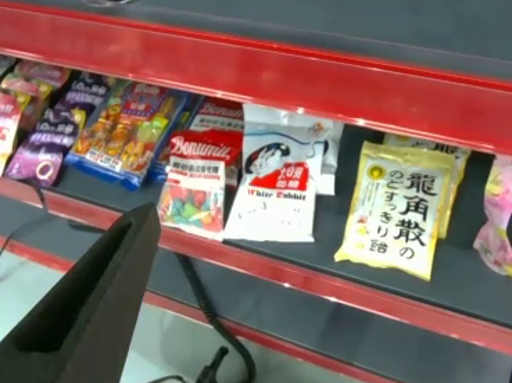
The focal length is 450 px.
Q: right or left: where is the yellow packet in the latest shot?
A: right
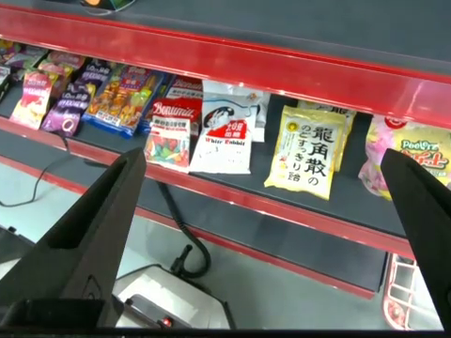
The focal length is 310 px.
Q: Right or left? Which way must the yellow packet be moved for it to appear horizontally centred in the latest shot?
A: left
